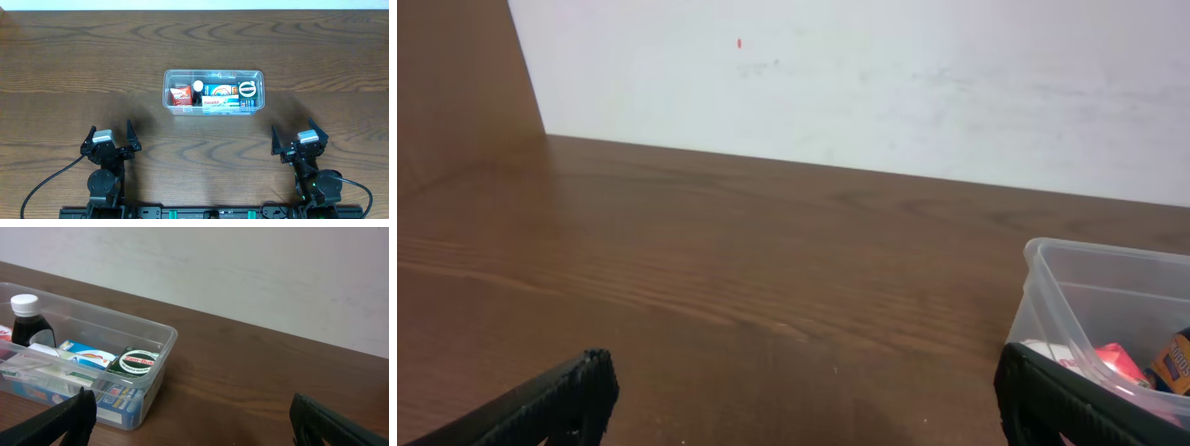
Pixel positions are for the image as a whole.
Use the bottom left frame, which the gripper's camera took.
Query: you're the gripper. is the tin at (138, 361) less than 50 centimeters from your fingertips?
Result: yes
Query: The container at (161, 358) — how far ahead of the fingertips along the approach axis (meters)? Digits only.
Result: 0.151
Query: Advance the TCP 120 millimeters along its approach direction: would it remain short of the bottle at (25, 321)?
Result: yes
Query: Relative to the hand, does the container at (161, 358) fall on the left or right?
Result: left
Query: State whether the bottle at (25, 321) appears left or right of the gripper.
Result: left
